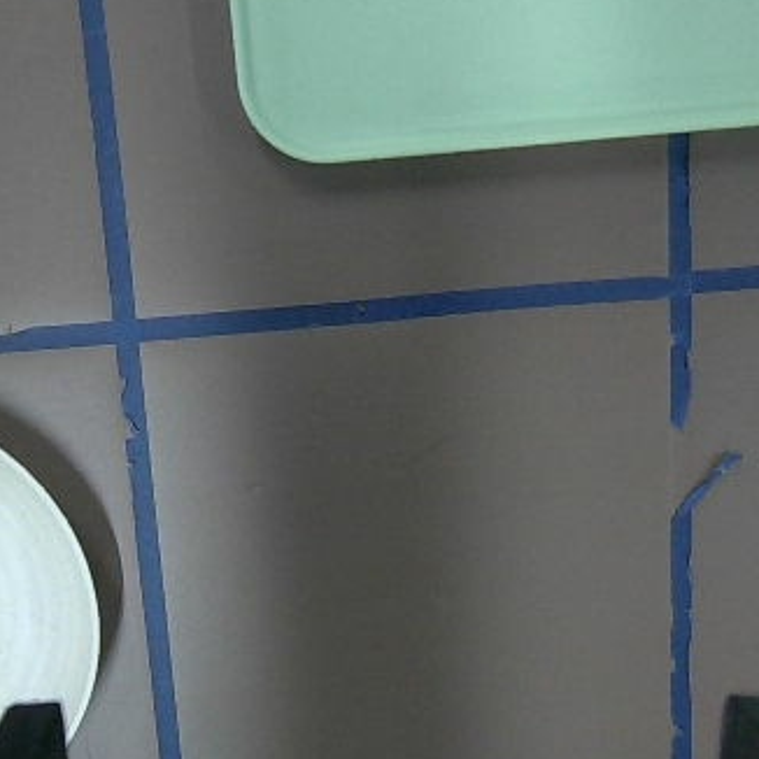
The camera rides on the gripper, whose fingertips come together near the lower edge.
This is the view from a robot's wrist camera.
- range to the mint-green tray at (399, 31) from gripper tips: 14 in
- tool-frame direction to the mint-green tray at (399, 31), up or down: up
